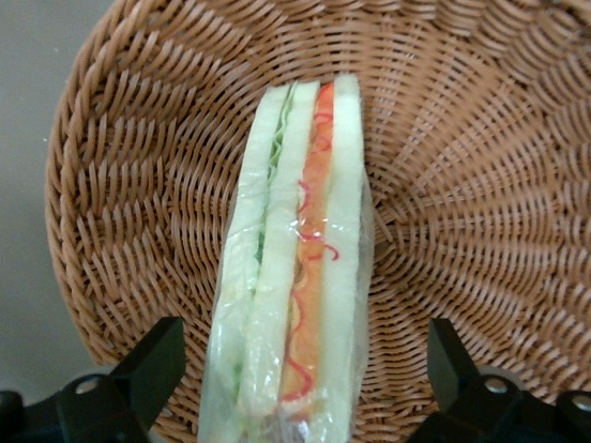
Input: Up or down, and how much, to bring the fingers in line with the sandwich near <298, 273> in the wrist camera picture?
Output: In the wrist camera image, the vertical offset of the sandwich near <298, 273> from the gripper's pointing line is 0.027 metres up.
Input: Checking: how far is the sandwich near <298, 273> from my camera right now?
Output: From where the picture was taken, the sandwich near <298, 273> is about 0.143 metres away.
